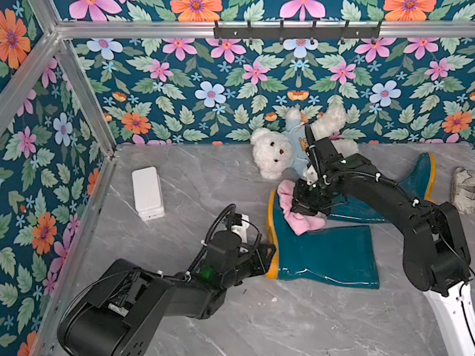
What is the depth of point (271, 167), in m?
1.112
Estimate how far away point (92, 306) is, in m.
0.495
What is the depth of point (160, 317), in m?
0.498
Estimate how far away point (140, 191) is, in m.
1.057
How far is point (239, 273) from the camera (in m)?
0.809
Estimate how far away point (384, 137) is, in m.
1.240
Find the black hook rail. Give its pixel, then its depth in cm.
(314, 32), 93.0 cm
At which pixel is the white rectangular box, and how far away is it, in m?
(147, 182), 1.075 m
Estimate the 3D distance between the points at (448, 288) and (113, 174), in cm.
96.7
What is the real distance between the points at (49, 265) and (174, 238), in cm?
30.8
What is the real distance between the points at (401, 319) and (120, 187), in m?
0.831
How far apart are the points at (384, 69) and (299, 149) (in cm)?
31.7
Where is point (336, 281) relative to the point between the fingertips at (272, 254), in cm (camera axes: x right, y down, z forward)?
15.2, 5.9, -2.0
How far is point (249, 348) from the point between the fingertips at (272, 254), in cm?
21.4
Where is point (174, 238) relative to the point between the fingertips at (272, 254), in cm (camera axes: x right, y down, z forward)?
-25.6, -2.7, 8.2
